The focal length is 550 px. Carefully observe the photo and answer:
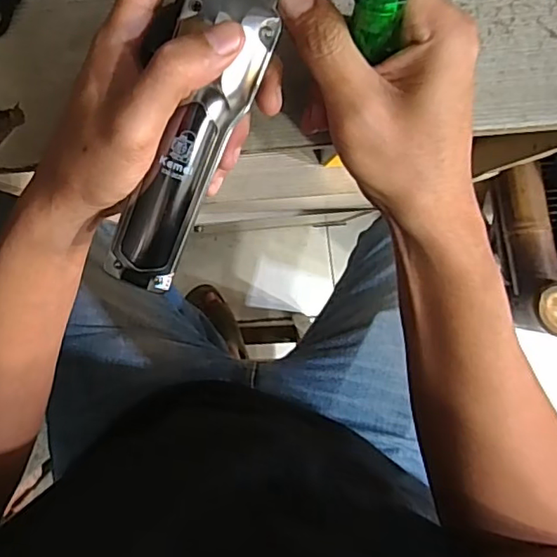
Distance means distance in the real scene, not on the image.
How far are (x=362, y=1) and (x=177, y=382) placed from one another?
459 mm

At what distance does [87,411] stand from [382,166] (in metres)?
0.448

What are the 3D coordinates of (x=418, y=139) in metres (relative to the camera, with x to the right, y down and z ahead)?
(0.061, -0.064, 0.254)

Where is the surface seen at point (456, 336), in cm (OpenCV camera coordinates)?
(9.4, 2.9, 33.0)

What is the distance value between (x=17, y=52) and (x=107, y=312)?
0.365 m

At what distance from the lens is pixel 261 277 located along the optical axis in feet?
4.040

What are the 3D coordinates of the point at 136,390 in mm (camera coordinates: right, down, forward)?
(-150, 115, 581)

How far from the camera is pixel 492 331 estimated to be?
0.323 m

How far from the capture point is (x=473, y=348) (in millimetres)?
330

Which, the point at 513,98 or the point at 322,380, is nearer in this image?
the point at 513,98

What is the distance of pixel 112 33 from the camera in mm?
233

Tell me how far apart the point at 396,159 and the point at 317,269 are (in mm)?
980

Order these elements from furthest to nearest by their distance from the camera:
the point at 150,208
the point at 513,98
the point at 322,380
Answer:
the point at 322,380 → the point at 513,98 → the point at 150,208

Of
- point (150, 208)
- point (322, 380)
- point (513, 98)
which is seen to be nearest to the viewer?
point (150, 208)

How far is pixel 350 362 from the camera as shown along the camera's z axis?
64.0 centimetres

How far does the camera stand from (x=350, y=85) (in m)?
0.243

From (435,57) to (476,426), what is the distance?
21.9cm

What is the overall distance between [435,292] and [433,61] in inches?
4.99

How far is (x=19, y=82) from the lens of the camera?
1.002 ft

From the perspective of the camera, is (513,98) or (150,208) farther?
(513,98)

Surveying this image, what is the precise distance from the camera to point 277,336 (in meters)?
1.088

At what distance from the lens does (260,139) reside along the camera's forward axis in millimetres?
315
